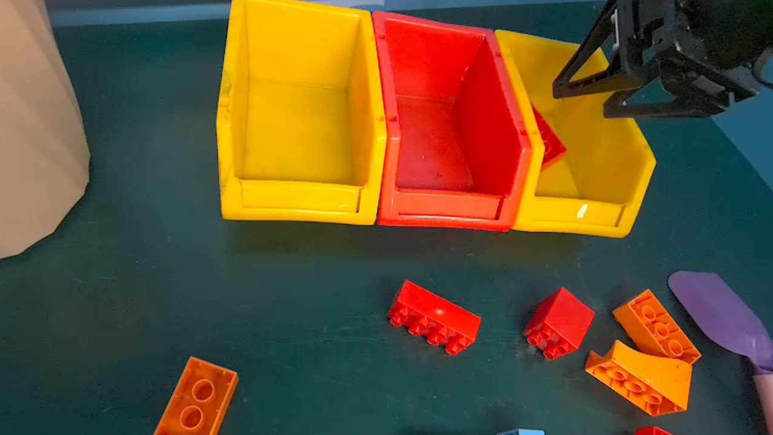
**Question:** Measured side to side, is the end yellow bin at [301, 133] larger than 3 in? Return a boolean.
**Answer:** True

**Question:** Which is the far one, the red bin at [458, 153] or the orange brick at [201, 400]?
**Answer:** red bin

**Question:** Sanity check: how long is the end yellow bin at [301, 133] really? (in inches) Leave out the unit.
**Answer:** 7.1

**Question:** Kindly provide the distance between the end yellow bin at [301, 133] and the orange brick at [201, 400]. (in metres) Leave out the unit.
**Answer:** 0.231

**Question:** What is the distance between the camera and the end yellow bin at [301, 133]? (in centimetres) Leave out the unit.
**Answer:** 37.9

